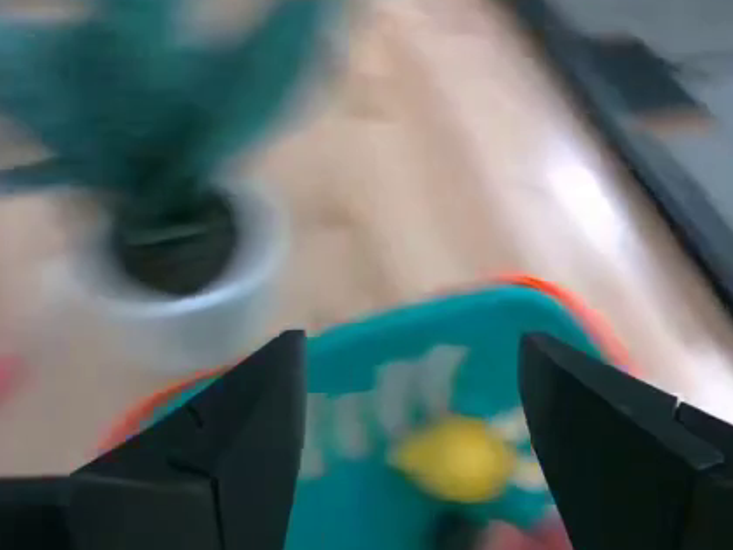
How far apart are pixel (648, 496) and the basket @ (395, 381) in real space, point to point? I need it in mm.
236 mm
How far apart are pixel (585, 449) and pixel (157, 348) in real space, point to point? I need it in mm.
258 mm
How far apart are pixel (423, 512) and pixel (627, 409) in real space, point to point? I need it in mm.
256 mm
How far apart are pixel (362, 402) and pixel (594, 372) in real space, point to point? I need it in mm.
229 mm
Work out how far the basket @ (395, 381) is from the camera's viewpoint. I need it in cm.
29.8 cm
